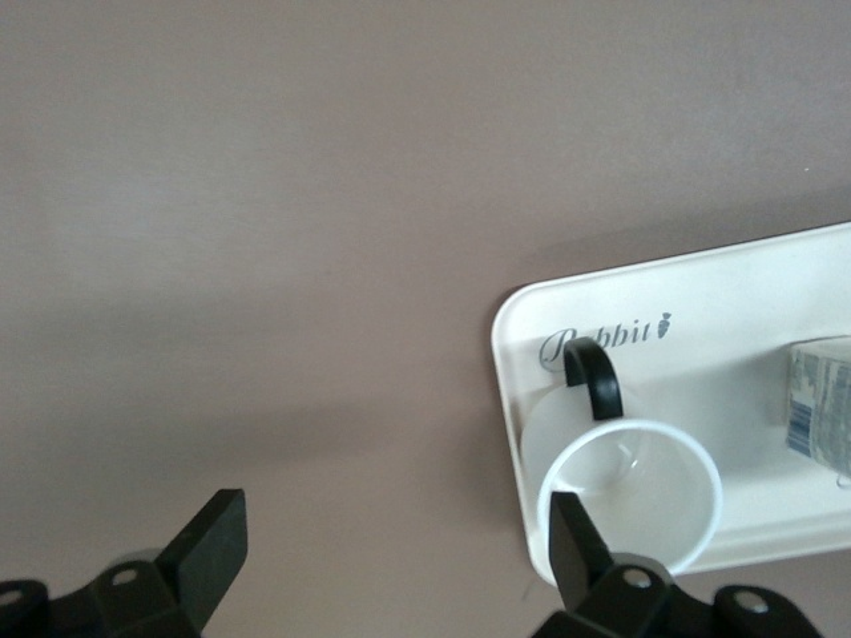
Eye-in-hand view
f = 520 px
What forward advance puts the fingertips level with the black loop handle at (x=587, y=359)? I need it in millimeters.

114mm

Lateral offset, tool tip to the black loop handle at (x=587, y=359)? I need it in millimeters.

right 94mm

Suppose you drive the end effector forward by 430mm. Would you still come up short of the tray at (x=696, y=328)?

no

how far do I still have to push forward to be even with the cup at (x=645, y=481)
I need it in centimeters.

17cm

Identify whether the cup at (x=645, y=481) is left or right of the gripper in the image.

right

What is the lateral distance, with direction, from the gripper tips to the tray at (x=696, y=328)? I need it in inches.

right 7in

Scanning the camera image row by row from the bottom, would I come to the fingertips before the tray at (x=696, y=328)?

yes

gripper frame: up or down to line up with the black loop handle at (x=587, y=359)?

up

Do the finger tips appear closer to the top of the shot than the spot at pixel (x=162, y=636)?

yes

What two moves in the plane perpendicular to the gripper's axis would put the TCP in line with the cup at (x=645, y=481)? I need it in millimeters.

right 154mm, down 58mm

